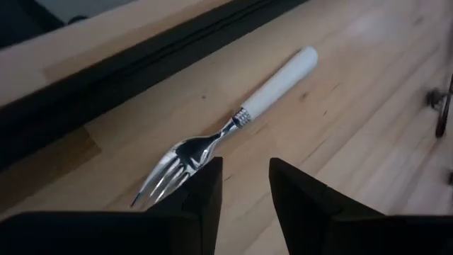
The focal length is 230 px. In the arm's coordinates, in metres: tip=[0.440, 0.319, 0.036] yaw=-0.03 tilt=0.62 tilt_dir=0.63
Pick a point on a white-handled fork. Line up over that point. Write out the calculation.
White-handled fork: at (187, 156)
Spot straight below the gripper: (211, 160)
Gap right in the image ≈ -0.016 m
Gap up in the image ≈ 0.004 m
Image right, in the arm's axes = (cos(yaw), sin(yaw)) = (cos(-0.03), sin(-0.03)) = (1.000, -0.030)
Image up, in the arm's axes = (-sin(yaw), cos(yaw)) = (0.030, 1.000)
Move = gap right × image right + gap up × image up = -0.016 × (1.000, -0.030) + 0.004 × (0.030, 1.000) = (-0.016, 0.004) m
Goal = tip + move = (0.440, 0.319) + (-0.016, 0.004) = (0.424, 0.323) m
Distance to move = √((-0.016)² + 0.004²) = 0.016 m
Lined up already (within 0.02 m)? 0.016 < 0.02, so yes
